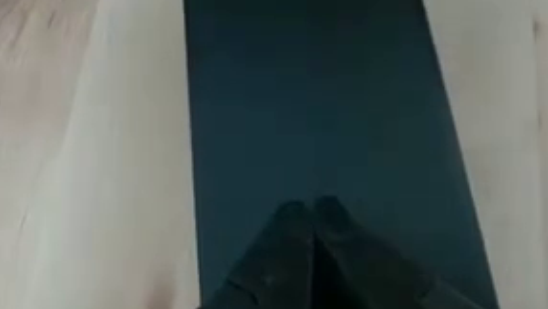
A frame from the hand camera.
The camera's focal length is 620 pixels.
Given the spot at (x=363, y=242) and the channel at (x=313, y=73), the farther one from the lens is the channel at (x=313, y=73).
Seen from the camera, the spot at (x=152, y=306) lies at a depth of 139 mm.
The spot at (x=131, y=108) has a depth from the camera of 154 mm.
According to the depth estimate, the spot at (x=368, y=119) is 108 mm from the camera.
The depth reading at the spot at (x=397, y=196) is 103 mm.
